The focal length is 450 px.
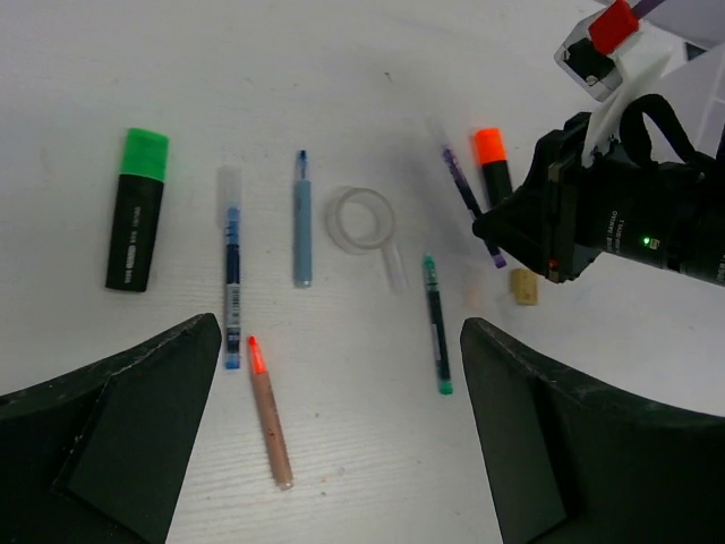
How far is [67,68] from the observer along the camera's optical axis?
28.7cm

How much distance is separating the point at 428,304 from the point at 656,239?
0.573 ft

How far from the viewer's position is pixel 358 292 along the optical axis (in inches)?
13.81

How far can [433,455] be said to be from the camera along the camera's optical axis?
358 mm

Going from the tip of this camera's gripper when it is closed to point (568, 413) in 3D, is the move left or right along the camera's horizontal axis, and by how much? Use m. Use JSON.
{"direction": "right", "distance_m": 0.041}

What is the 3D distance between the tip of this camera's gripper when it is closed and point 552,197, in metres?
0.190

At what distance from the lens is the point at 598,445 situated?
65mm

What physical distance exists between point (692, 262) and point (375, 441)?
23.6 centimetres

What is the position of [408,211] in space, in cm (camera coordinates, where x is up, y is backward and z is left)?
(5.5, -38.1, -4.7)

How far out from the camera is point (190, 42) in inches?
12.72

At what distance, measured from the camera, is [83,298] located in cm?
27.3

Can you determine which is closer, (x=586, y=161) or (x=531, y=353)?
(x=531, y=353)

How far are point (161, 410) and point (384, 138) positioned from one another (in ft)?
1.048

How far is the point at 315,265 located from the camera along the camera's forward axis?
1.113 ft

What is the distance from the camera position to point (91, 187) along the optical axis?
0.928ft

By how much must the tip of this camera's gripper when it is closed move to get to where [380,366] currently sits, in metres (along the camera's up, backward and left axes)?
(-0.054, -0.200, -0.026)

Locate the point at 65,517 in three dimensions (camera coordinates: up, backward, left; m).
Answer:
(-0.042, -0.076, 0.050)

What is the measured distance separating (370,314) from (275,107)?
178mm

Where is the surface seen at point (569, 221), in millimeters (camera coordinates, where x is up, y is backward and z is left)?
(33, -269, -131)

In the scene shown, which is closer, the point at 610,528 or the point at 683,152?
the point at 610,528

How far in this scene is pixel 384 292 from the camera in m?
0.360

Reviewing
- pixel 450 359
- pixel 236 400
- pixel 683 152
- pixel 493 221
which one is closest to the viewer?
pixel 683 152

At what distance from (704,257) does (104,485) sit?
0.905 ft

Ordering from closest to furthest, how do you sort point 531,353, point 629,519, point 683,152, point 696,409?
1. point 629,519
2. point 531,353
3. point 683,152
4. point 696,409

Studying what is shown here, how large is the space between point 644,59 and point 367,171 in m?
0.201

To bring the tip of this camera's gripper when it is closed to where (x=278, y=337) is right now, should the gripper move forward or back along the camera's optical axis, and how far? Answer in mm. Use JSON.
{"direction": "forward", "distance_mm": 170}

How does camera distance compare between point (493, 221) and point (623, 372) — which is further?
point (623, 372)
